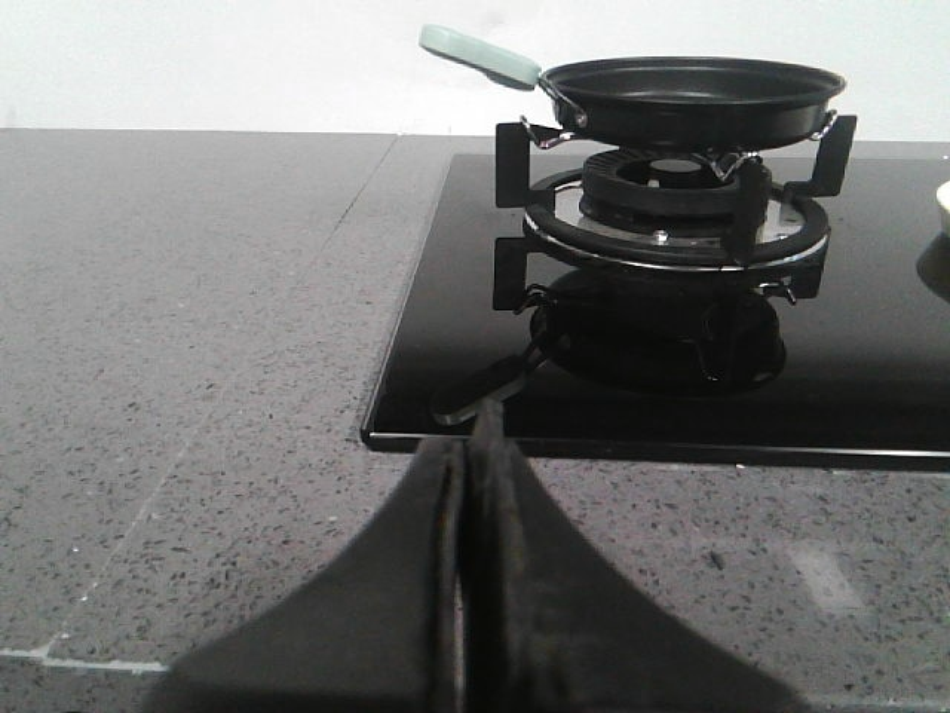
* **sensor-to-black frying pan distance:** 34.5 cm.
